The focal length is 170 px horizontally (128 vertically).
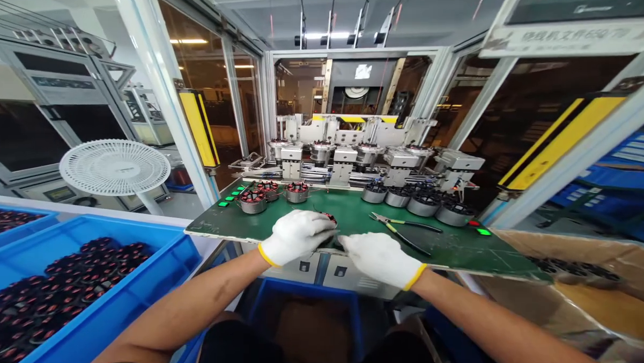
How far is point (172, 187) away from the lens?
1832 mm

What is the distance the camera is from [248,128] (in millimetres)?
3013

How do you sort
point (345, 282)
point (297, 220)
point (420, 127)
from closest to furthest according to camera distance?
point (297, 220)
point (420, 127)
point (345, 282)

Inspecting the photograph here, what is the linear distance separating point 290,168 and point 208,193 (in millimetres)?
314

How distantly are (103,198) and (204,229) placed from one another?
5.556 feet

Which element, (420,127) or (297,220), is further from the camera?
(420,127)

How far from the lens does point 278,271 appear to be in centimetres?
85.9

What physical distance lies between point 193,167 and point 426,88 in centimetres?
120.9

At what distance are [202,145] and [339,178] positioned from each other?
42.3 centimetres

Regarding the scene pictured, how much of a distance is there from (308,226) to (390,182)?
353 millimetres

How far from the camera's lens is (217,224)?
384 millimetres

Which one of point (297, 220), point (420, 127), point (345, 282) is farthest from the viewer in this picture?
point (345, 282)

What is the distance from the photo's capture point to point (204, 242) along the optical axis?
1.837ft

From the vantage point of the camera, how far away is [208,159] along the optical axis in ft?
1.47

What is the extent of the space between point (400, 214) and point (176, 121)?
2.279ft

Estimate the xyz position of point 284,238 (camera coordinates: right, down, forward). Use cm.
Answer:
(-6.2, 12.2, 27.0)

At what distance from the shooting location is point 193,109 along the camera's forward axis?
357 millimetres

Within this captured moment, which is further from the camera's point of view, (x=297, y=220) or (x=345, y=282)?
(x=345, y=282)

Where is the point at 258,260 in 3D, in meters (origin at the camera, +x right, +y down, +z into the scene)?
(-0.103, 0.166, 0.261)

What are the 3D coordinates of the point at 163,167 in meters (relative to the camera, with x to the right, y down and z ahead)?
(-0.675, -0.078, 0.621)

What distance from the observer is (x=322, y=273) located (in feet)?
2.74

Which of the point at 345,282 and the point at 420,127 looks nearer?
the point at 420,127

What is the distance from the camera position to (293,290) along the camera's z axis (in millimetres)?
835
